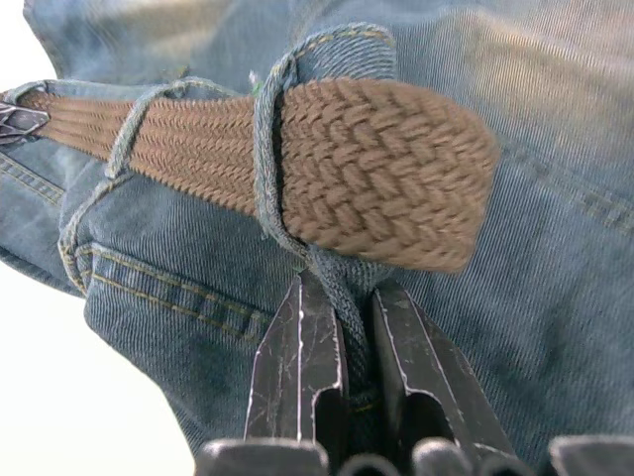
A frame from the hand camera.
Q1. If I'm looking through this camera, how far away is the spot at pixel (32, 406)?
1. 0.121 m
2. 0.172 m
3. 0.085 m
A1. 2

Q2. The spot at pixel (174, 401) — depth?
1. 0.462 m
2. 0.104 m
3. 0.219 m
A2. 2

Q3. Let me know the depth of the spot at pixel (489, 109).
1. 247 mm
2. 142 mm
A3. 2

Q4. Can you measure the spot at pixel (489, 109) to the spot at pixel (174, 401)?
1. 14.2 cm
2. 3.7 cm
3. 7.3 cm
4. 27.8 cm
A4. 1

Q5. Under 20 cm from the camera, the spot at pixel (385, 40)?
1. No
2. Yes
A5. 2

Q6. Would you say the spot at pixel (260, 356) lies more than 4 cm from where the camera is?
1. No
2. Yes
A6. 2

